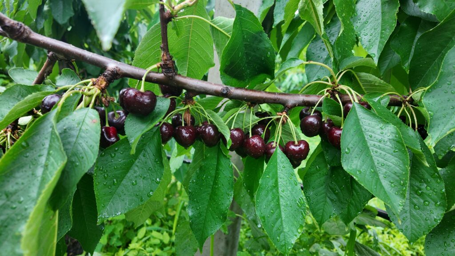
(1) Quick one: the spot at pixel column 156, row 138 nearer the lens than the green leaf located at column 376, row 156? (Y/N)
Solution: N.
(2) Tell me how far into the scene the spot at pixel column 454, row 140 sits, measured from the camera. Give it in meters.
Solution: 0.380 meters.
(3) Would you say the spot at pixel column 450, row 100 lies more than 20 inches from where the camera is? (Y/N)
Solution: N.
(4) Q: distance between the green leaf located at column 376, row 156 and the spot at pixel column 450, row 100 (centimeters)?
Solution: 8.2 centimeters.
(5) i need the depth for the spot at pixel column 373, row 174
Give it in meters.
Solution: 0.322 meters.
